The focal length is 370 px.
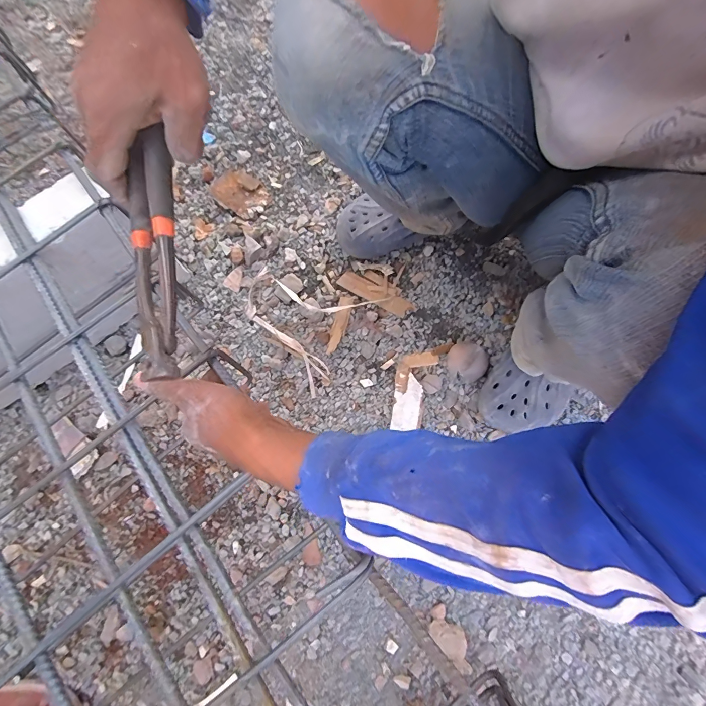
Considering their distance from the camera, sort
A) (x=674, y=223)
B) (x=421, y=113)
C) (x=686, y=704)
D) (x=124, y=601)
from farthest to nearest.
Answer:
(x=686, y=704) > (x=124, y=601) > (x=421, y=113) > (x=674, y=223)

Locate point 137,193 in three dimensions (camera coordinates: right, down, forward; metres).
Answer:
(-0.156, -0.115, 0.267)

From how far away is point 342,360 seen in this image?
58.6cm

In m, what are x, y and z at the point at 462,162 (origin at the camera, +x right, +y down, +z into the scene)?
(0.094, -0.164, 0.316)

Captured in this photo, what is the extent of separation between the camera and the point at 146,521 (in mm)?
529

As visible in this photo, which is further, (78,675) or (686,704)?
(78,675)

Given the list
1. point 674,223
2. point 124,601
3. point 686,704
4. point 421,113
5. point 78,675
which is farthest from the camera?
point 78,675

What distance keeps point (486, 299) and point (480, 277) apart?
4.0 centimetres

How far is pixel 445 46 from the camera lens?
0.25 metres

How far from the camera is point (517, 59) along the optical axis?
0.29 m

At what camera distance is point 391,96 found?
0.25 metres

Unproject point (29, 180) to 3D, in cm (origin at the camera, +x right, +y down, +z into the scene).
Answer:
(-62.7, -33.5, 71.4)

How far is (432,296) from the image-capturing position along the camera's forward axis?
0.60m

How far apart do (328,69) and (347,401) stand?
0.41 m

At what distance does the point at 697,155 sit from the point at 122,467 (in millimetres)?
691

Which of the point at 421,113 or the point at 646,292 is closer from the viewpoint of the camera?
the point at 646,292

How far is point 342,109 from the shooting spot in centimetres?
25.5

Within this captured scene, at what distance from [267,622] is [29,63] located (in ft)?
3.91

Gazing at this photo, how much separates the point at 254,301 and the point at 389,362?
244 millimetres

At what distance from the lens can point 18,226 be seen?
1.434 ft

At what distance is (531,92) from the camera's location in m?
0.30

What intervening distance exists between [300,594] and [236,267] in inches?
19.80
